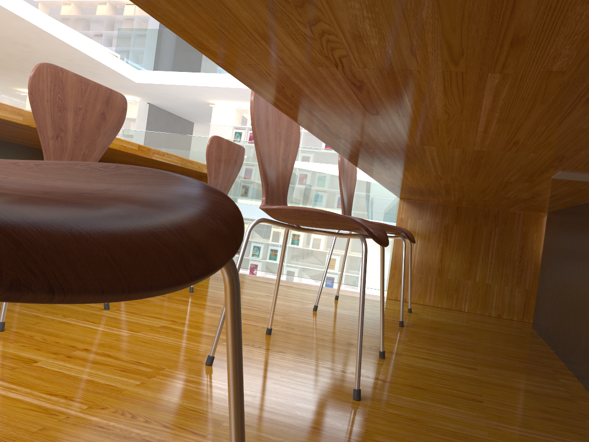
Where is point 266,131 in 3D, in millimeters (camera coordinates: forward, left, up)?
(1341, 73, 235)

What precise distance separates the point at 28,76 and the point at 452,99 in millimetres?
10491

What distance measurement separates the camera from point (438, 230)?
9.02 feet

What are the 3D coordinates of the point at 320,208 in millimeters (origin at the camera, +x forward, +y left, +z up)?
(2974, -153, 72)

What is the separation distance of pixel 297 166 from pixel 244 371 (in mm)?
1931

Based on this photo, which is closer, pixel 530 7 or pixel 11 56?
pixel 530 7

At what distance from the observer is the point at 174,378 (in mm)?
1098

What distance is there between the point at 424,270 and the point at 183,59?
7.12 meters

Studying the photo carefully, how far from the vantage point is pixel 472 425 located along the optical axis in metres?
1.05

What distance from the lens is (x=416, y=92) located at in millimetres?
658

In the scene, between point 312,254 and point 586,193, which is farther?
point 312,254

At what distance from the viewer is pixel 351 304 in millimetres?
2439

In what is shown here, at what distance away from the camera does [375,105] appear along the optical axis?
0.75 meters

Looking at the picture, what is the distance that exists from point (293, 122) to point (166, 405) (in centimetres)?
91

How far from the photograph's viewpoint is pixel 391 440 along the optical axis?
923 mm

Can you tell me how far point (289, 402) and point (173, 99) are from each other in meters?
9.46

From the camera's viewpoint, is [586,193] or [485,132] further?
[586,193]

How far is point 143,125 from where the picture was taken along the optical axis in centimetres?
1042

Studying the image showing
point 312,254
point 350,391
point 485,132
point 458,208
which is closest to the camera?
point 485,132

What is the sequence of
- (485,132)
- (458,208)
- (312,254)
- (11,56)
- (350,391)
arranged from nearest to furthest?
(485,132), (350,391), (458,208), (312,254), (11,56)

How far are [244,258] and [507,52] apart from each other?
2.67m

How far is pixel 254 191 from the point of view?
3.07 meters

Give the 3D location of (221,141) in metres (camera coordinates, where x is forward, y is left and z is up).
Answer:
(2.29, 0.33, 0.35)
